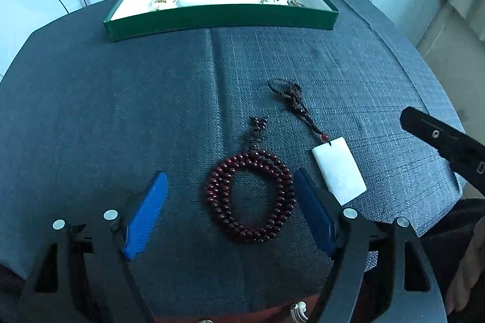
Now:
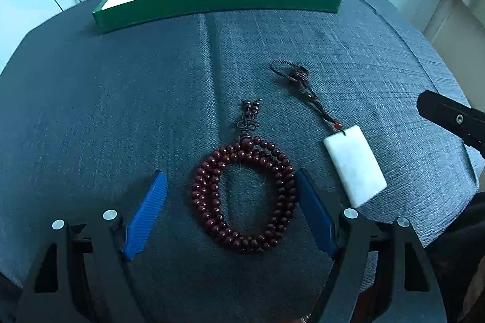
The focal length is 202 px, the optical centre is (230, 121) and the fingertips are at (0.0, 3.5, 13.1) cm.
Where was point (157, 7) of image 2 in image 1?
[166, 20]
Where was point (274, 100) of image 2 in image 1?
[270, 114]
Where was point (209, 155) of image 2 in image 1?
[219, 161]
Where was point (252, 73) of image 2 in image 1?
[252, 89]
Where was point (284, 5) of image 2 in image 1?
[283, 23]
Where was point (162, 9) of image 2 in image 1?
[170, 23]
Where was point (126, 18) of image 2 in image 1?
[136, 29]
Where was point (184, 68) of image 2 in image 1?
[191, 82]
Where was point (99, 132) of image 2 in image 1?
[106, 137]
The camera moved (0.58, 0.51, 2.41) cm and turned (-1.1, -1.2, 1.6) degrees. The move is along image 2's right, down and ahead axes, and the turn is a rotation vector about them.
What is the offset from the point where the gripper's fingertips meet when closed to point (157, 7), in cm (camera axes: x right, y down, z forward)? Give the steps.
In image 1: (166, 20)
Lens distortion: too large to triangulate
Estimated depth ≈ 19.8 cm
Right of the camera ≈ -8.6 cm
Down from the camera ≈ -13.4 cm
From the fingertips = (right, down, depth) - fingertips = (-8.6, -13.4, 19.8) - (0.0, 3.5, 13.1) = (-8.6, -16.9, 6.7) cm
Is that point where the fingertips would close? no
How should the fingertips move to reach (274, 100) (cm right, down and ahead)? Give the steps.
In image 1: (270, 114)
Lens distortion: small
With the camera's turn undone = (270, 114) rotated by (1.1, 1.2, -1.6) degrees = (274, 109)
Disparity in y = 109 - 100 = 9 px, too small to triangulate
Estimated depth ≈ 14.9 cm
Right of the camera = (x - centre x) × depth / focal length = (274 - 230) × 14.9 / 202 = 3.2 cm
Down from the camera = (y - centre y) × depth / focal length = (100 - 121) × 14.9 / 202 = -1.5 cm
From the fingertips = (right, down, depth) - fingertips = (3.2, -1.5, 14.9) - (0.0, 3.5, 13.1) = (3.2, -5.0, 1.8) cm
Is that point where the fingertips would close? no
